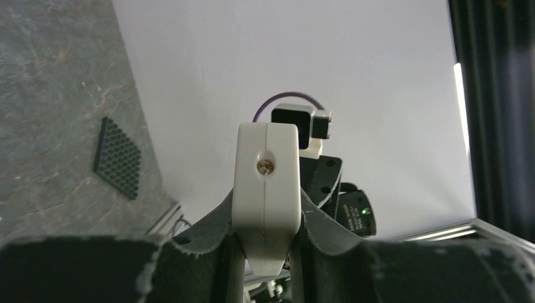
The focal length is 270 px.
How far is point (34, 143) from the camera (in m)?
0.36
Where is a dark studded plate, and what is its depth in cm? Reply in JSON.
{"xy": [117, 159], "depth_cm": 53.9}
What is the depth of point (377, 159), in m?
0.85
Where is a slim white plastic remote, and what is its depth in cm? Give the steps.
Location: (266, 196)
Edges: (233, 199), (299, 199)
Apparent span = 299 − 233 = 66 px
Physical span ≈ 2.0 cm
Depth = focal length × physical span / apparent span = 270 × 2.0 / 66 = 8.2 cm
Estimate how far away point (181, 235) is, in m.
0.08
